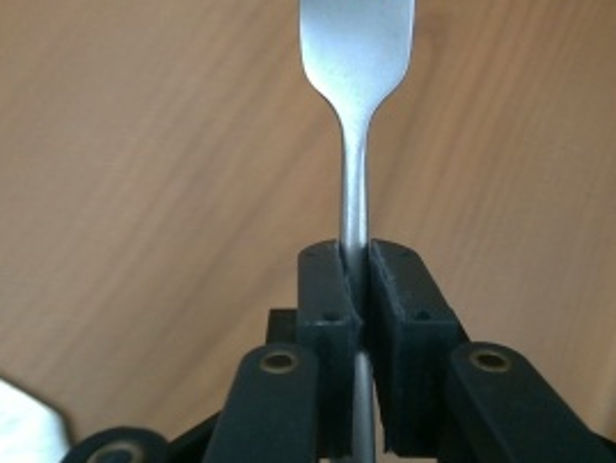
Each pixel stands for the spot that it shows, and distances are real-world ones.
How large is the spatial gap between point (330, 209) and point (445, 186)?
0.137 ft

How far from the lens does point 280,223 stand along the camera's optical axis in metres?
0.16

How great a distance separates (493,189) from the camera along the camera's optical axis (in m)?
0.17

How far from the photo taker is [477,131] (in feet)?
0.58

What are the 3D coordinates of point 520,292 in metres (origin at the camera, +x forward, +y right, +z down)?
(0.169, 0.073, 0.021)

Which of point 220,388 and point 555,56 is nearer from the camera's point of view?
point 220,388

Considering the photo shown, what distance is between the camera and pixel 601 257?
17.6cm

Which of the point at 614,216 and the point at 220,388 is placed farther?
the point at 614,216

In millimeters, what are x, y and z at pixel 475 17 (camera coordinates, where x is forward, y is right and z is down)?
(188, 63, -81)

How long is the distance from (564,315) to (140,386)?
0.14 metres

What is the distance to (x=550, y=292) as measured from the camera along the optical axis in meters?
0.17

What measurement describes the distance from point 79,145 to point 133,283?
0.05 m

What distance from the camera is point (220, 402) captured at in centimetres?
14.6

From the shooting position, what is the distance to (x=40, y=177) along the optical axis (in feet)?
0.50

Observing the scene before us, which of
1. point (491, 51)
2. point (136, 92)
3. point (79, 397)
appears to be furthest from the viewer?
point (491, 51)

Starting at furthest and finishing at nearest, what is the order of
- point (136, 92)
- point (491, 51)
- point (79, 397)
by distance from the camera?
1. point (491, 51)
2. point (136, 92)
3. point (79, 397)

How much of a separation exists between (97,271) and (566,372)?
0.511 feet

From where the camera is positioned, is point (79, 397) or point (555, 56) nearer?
point (79, 397)

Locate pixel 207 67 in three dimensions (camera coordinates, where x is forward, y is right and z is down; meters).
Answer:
(0.167, -0.033, -0.054)

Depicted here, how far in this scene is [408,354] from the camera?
0.07m

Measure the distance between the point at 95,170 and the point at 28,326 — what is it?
50mm

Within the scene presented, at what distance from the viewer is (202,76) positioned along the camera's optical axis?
6.56 inches

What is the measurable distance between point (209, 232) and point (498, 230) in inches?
3.86
